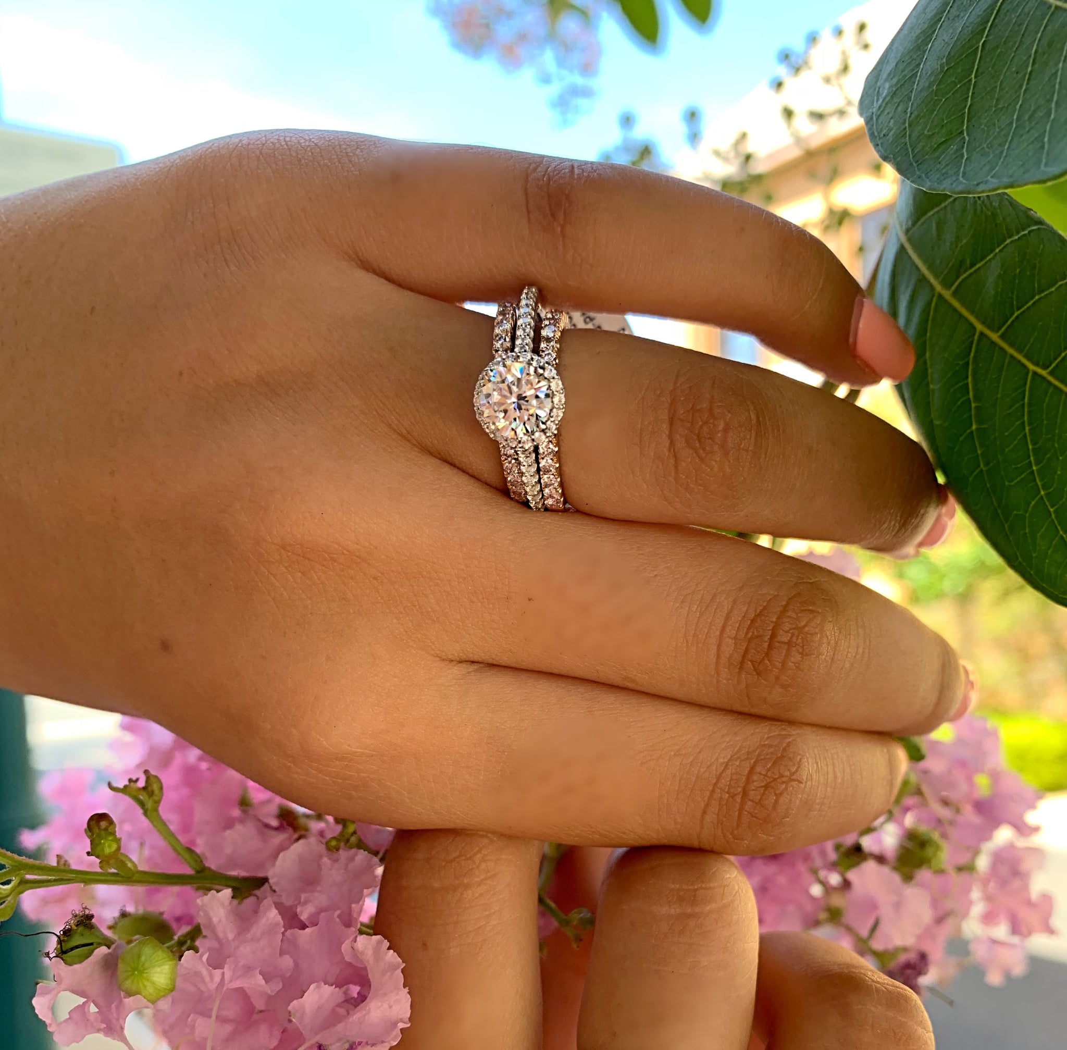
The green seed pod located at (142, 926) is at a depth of 14 centimeters.
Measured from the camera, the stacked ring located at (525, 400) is 13 centimeters away.
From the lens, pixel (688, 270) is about 14 centimeters away.
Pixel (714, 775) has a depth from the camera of 14 centimeters.
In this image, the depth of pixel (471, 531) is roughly 14 centimeters.
